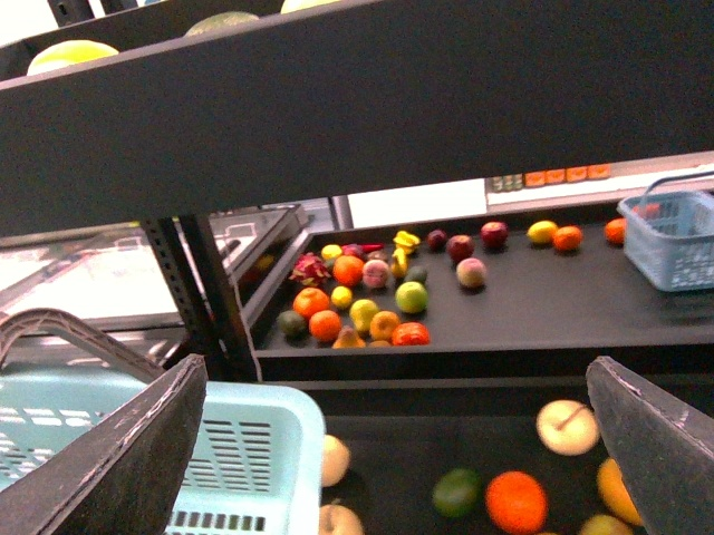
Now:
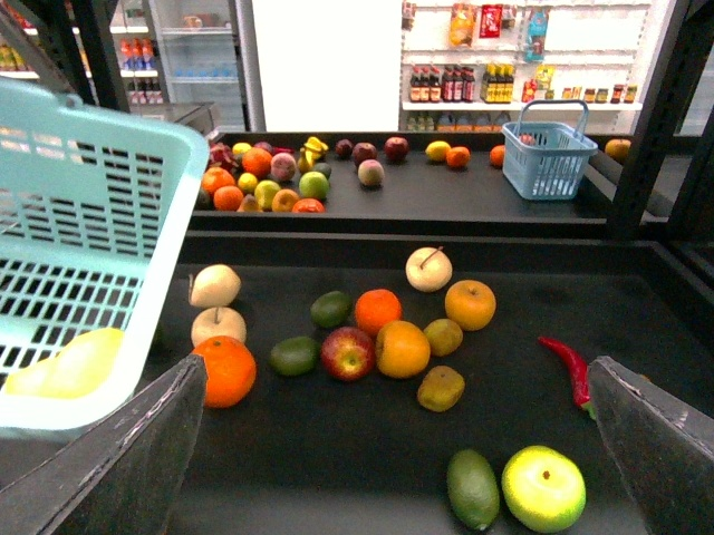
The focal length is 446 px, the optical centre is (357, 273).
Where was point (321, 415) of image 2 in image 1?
out of view
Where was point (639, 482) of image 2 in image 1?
on the gripper
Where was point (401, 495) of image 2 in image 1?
out of view
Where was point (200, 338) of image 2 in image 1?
out of view
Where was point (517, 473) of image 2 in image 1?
out of view
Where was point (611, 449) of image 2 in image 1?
on the gripper
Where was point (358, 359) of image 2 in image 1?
out of view
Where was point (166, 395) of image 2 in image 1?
on the gripper
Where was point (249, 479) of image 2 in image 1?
out of view
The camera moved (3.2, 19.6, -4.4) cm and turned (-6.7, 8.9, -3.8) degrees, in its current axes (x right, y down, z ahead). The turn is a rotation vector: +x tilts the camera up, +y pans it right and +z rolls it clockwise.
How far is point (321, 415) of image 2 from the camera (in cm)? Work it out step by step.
Match in image 1: out of view, so can't triangulate
Estimated depth ≈ 61.6 cm
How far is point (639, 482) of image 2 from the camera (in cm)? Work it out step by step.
Match in image 1: it moves with the camera, so can't triangulate
Estimated depth ≈ 8.5 cm
